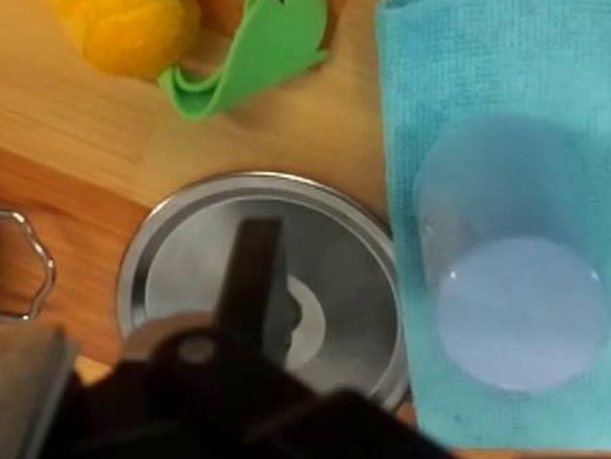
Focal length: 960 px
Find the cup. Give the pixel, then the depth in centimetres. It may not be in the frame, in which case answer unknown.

(525, 312), 20.3 centimeters

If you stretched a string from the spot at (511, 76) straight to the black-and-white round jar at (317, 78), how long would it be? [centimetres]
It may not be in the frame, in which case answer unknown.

unknown

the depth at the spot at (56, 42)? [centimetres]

It's 28.6 centimeters away.

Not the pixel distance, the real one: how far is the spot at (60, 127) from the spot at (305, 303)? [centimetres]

Somewhere around 9.2 centimeters.

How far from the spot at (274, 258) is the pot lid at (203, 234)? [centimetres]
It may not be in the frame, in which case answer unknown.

roughly 16.2 centimeters

